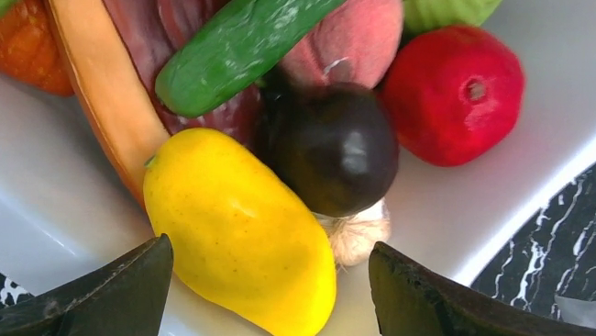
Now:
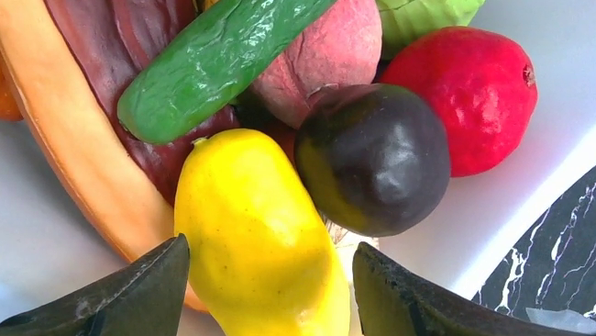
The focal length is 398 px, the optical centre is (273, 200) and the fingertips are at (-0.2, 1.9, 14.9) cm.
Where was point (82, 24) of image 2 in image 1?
[128, 8]
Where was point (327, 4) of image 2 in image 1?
out of view
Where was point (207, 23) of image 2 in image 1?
[237, 6]
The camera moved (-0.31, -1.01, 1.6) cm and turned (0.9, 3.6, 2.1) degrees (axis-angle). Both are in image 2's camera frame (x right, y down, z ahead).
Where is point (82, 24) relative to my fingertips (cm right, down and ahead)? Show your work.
Match in image 1: (128, 8)
Lens distortion: small, but the point shifts too little to triangulate reliably
Estimated depth ≈ 14.9 cm
Right of the camera ≈ -7.3 cm
Down from the camera ≈ -6.7 cm
Offset = (right, down, depth) - fingertips = (-7.3, -6.7, 14.9) - (-0.2, 1.9, 14.9) = (-7.1, -8.6, 0.0) cm
Between the fingers? no
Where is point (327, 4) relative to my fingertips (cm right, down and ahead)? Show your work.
Match in image 1: out of view, so can't triangulate
Estimated depth ≈ 15.3 cm
Right of the camera = (x - centre x) · depth / focal length = (327 - 273) · 15.3 / 398 = 2.1 cm
Down from the camera = (y - centre y) · depth / focal length = (4 - 200) · 15.3 / 398 = -7.5 cm
Offset = (right, down, depth) - fingertips = (2.1, -7.5, 15.3) - (-0.2, 1.9, 14.9) = (2.3, -9.4, 0.4) cm
Between the fingers? no
